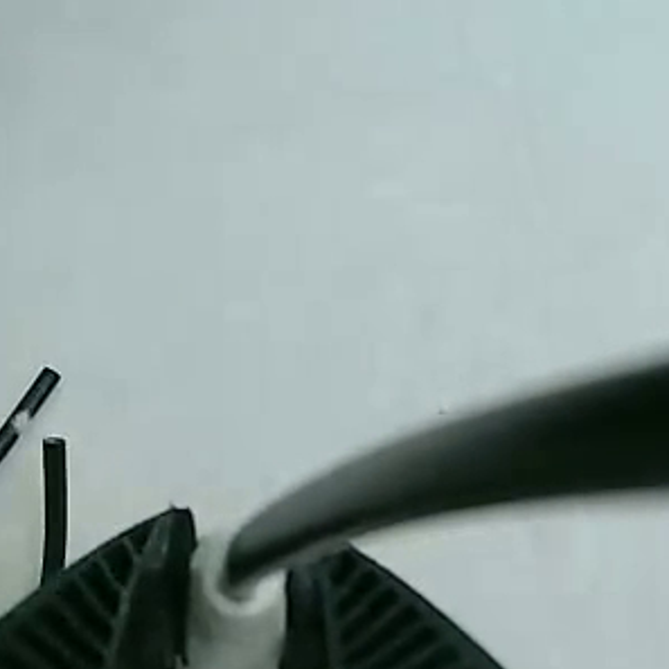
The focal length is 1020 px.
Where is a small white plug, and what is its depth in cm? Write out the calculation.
Location: (228, 663)
Edge pixels: (187, 627), (285, 643)
Size in pixels = sqrt((285 - 187)**2 + (643 - 627)**2) = 99 px
Physical size ~ 1.2 cm
Depth = focal length * physical size / size in pixels = 1020 * 1.2 / 99 = 12.4 cm
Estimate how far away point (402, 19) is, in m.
0.304
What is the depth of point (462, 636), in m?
0.108
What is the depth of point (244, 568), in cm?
10.9
